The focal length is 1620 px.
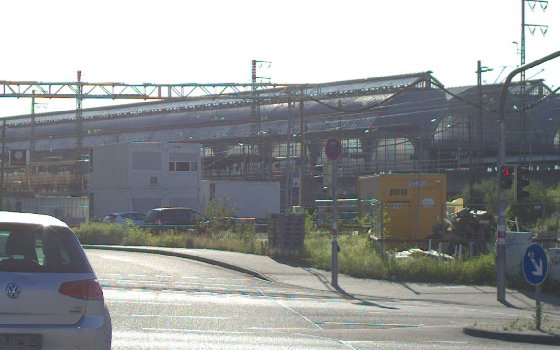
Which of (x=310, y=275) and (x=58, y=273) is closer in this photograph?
(x=58, y=273)

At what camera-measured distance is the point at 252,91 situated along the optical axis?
171ft

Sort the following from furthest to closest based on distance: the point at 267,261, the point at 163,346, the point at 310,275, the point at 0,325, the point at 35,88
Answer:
the point at 35,88 → the point at 267,261 → the point at 310,275 → the point at 163,346 → the point at 0,325

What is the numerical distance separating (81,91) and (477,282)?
1554 cm

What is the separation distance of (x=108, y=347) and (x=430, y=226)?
48.2 meters

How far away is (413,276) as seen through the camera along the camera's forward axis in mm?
42523

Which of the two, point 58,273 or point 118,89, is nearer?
point 58,273

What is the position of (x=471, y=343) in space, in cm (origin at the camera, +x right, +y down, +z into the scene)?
(250, 218, 2114)

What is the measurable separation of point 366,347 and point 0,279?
27.2ft

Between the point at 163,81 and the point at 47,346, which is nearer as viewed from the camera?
the point at 47,346

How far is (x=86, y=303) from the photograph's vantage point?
463 inches

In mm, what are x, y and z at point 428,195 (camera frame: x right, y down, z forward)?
(5461, 749, 59543)

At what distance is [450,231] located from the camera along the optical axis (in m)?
53.6

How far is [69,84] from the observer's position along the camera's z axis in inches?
2010

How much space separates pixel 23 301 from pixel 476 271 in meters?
31.6

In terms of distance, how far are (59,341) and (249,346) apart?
690 cm

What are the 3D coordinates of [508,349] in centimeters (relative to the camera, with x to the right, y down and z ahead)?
(282, 215, 2008)

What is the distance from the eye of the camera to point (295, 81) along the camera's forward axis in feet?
171

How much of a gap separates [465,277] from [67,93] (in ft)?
49.7

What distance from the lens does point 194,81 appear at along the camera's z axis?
51.6m

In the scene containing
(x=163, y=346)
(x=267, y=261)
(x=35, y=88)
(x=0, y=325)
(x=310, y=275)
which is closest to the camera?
(x=0, y=325)

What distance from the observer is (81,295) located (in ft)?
38.6

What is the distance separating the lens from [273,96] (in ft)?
171
